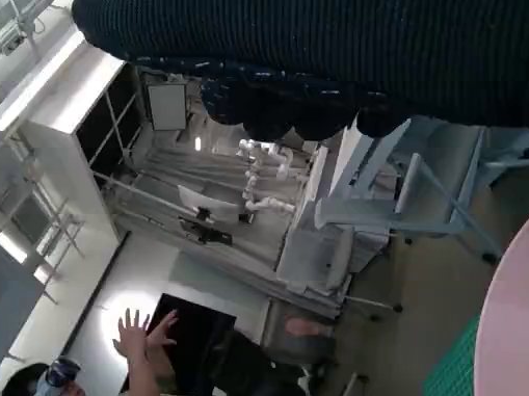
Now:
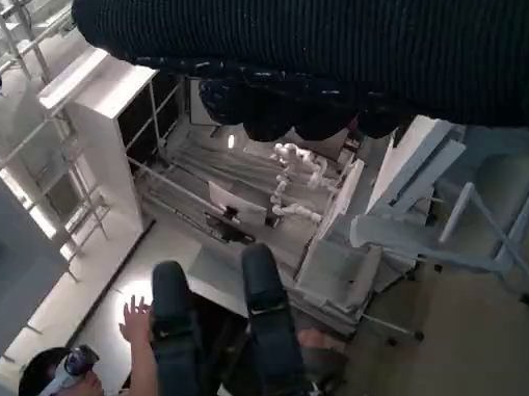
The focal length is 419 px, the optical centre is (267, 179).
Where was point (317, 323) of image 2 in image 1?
[303, 311]
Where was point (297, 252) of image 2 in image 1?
[275, 244]
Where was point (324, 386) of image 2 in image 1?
[317, 370]
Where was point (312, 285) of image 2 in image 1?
[292, 274]
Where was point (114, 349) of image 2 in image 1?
[103, 365]
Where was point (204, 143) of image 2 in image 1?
[170, 149]
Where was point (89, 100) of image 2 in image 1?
[45, 118]
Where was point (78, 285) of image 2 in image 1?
[58, 307]
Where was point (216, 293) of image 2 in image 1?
[199, 295]
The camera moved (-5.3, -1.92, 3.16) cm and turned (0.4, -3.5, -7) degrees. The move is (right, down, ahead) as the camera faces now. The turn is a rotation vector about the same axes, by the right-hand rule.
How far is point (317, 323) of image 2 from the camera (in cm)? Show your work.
Match in image 1: (303, 311)
Lens distortion: small
With the camera's turn undone = (303, 311) rotated by (-0.4, 3.5, 7) degrees = (312, 320)
Shift in x = 312 − 317 = -5 px, too small to triangulate
Depth ≈ 414.1 cm
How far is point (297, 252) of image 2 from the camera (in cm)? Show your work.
Match in image 1: (275, 244)
Lens distortion: small
With the camera's turn undone = (275, 244) rotated by (-0.4, 3.5, 7) degrees = (292, 249)
Shift in x = 292 − 297 = -5 px, too small to triangulate
Depth ≈ 446.6 cm
